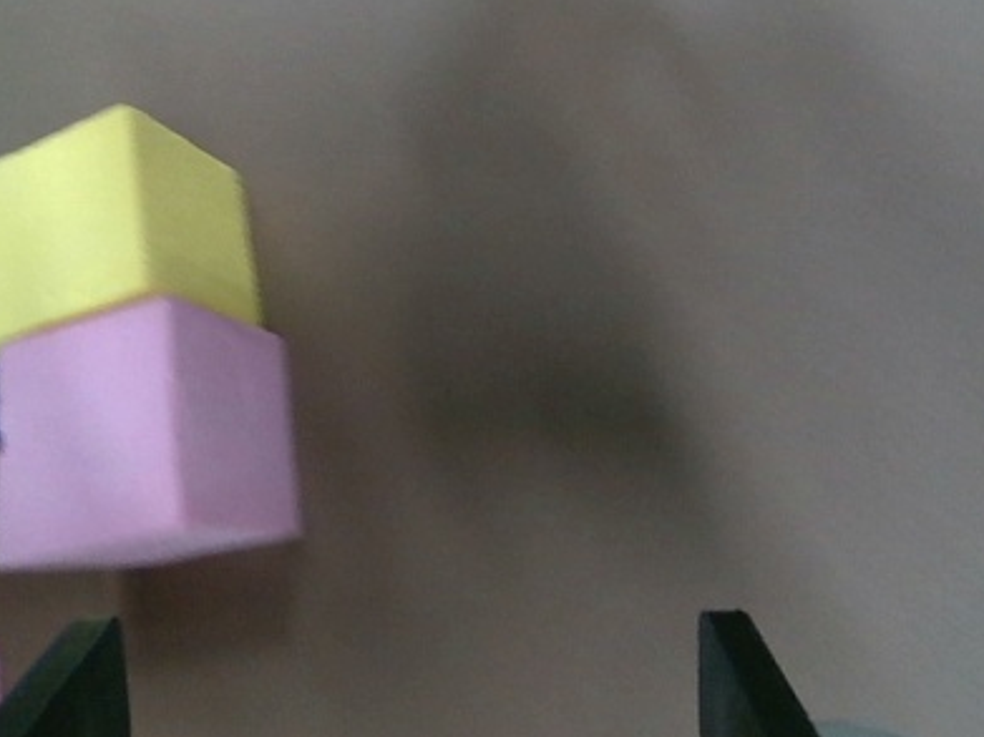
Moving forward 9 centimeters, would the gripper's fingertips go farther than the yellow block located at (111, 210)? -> No.
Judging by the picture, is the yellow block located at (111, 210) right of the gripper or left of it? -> left
